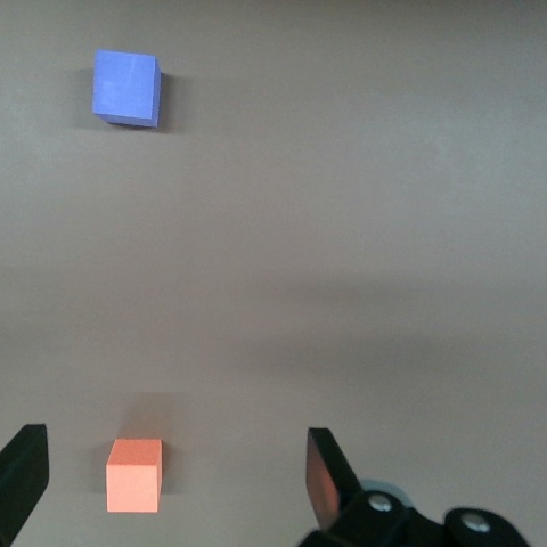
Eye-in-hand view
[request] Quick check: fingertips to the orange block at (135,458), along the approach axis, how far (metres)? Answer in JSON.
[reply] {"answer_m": 0.350}
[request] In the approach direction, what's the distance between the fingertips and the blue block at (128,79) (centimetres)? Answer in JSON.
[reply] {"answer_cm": 30.0}
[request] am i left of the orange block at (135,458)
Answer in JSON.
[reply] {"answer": false}
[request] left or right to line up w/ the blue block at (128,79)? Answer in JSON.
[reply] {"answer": "left"}
